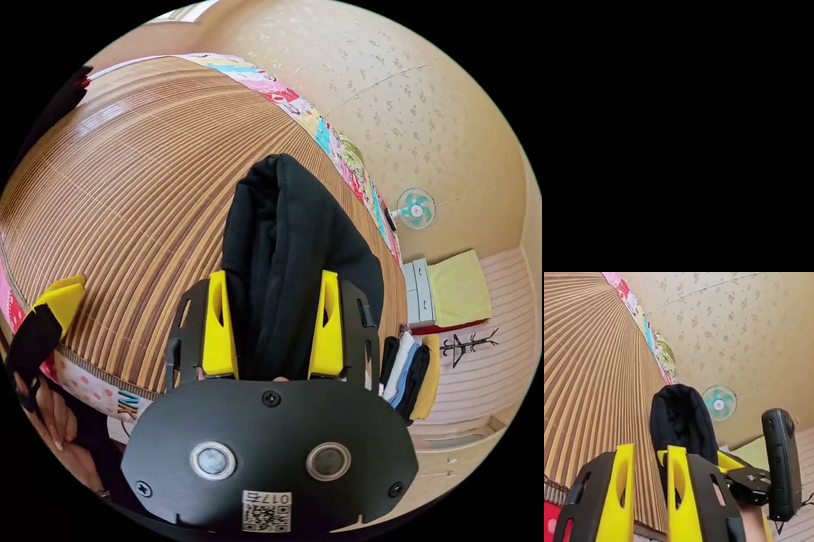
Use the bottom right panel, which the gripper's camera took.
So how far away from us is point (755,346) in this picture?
Approx. 1.97 m
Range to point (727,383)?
Approx. 2.21 m
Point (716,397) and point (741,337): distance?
Approx. 0.71 m
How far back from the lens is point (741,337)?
Approx. 1.89 m
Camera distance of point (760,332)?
Approx. 1.87 m
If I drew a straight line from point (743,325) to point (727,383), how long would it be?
Approx. 0.71 m
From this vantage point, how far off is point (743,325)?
Approx. 1.80 m
